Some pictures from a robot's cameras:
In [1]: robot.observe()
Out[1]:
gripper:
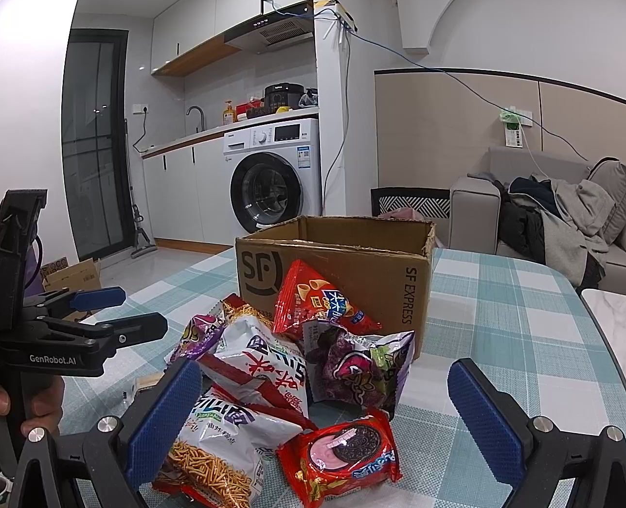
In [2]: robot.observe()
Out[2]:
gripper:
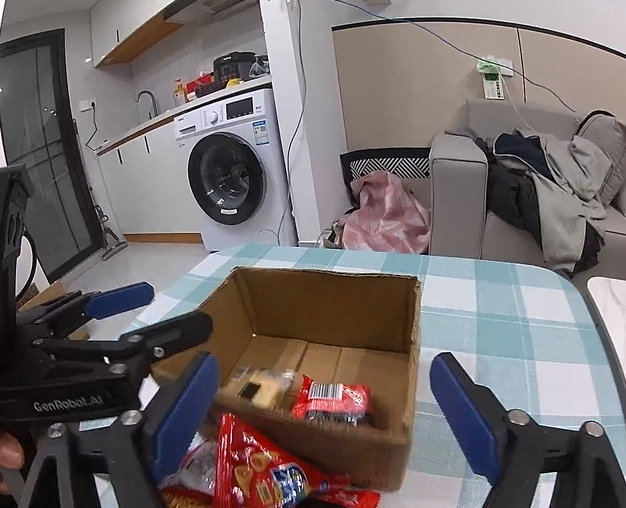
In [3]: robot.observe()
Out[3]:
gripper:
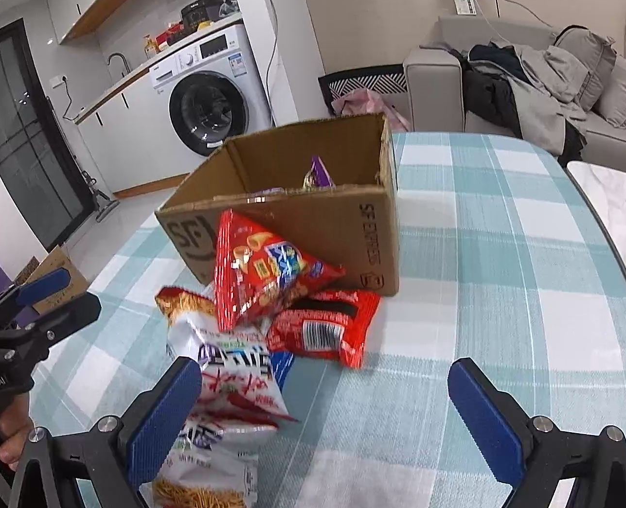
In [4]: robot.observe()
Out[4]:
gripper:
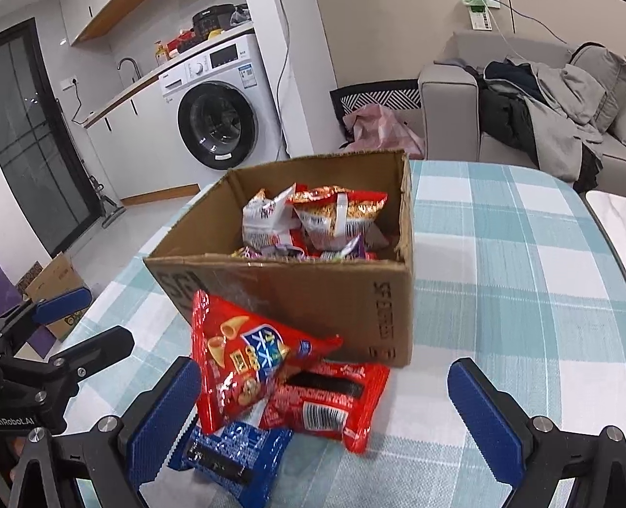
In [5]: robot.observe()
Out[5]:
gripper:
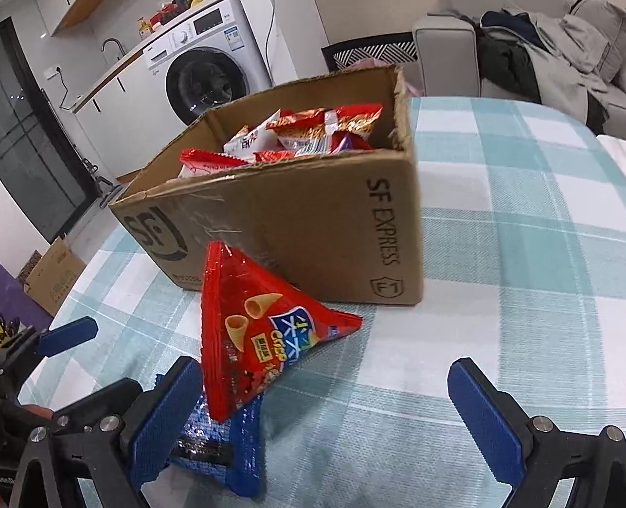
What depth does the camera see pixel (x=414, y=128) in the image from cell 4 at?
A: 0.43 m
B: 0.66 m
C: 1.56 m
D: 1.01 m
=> C
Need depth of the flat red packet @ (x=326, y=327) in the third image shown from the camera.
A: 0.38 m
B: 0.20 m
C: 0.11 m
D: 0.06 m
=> B
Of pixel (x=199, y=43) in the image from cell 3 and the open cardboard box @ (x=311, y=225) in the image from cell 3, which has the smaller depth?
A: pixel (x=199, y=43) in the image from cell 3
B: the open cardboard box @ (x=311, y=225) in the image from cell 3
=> B
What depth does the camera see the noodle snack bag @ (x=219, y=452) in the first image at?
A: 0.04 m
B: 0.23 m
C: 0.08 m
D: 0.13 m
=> D
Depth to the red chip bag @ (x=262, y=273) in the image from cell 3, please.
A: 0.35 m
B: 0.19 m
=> B
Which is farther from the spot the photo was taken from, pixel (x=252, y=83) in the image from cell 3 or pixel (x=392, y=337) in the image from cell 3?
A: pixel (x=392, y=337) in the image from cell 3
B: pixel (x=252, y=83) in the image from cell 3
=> B
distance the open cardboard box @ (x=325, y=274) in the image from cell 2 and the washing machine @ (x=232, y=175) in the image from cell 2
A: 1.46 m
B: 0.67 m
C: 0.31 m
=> A
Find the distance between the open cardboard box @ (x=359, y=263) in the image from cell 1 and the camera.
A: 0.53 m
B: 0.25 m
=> B
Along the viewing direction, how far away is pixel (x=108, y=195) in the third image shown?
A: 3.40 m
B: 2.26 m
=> B
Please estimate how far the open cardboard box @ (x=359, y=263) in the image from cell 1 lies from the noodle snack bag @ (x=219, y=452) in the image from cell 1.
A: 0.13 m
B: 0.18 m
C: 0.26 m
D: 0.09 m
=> B
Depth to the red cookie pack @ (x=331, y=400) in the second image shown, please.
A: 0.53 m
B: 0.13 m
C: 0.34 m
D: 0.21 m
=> D
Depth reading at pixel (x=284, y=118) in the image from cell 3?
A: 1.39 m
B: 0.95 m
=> A
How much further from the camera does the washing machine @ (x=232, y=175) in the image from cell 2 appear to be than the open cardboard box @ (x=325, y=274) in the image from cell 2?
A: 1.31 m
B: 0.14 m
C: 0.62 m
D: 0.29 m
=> A
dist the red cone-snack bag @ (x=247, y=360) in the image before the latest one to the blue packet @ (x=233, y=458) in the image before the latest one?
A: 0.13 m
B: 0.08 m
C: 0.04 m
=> B
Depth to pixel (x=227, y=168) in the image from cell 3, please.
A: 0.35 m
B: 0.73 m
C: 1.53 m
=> A
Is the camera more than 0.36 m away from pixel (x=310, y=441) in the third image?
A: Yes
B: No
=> B
